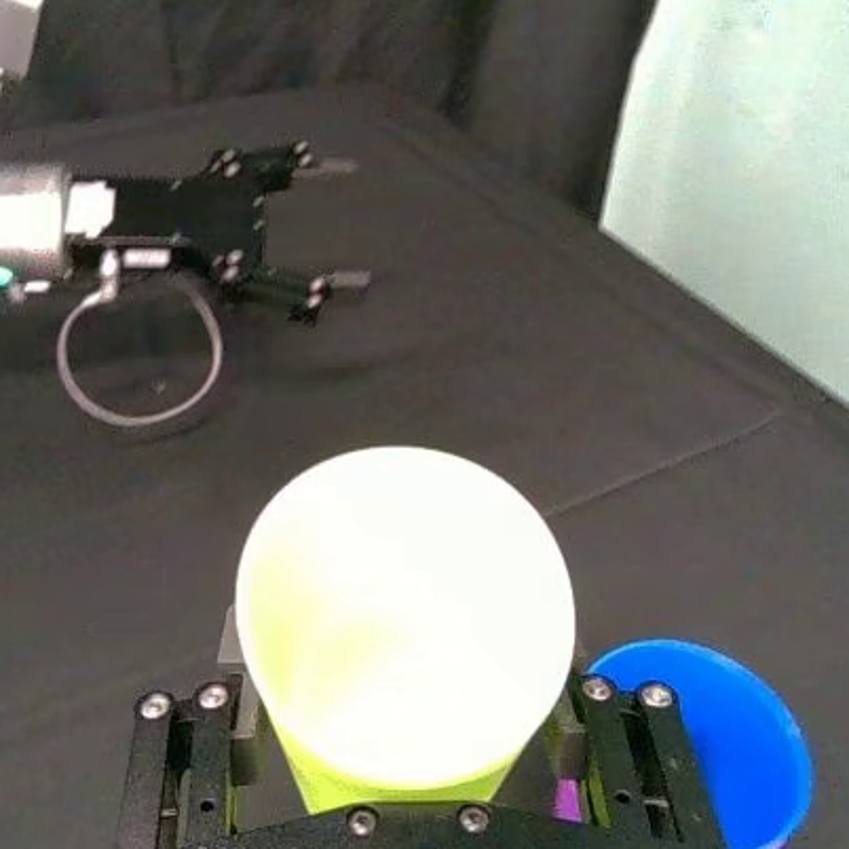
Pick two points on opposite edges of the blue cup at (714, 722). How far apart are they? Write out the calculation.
Actual size: about 6.6 cm
Opposite edges: (651, 639), (795, 827)
Size in the image = sqrt((795 - 651)^2 + (827 - 639)^2) = 237 px
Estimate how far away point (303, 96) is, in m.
0.84
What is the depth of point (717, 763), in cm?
27.0
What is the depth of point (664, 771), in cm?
14.4
